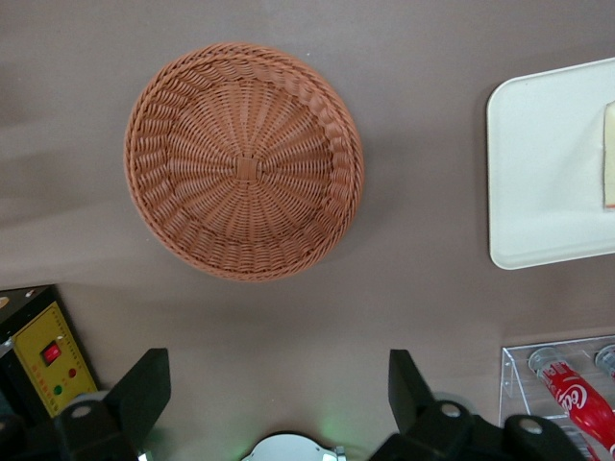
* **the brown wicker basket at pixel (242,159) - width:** 28.7 centimetres
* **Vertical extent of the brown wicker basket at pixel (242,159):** 6.2 centimetres
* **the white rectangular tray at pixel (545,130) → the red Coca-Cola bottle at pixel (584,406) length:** 37.2 centimetres
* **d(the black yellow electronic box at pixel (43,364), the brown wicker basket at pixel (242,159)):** 41.6 centimetres
